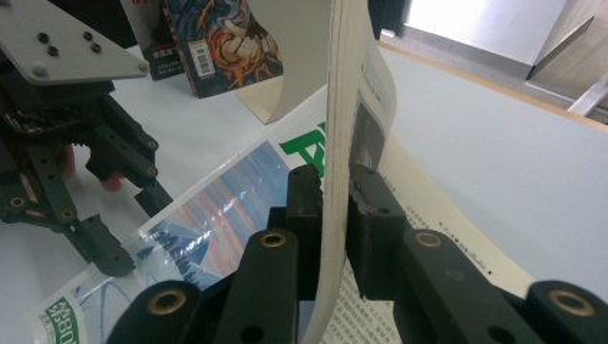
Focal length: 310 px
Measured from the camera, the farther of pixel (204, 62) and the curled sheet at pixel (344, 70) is pixel (204, 62).
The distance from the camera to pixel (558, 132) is 31.2 centimeters.
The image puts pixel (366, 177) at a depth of 9.4 centimeters.
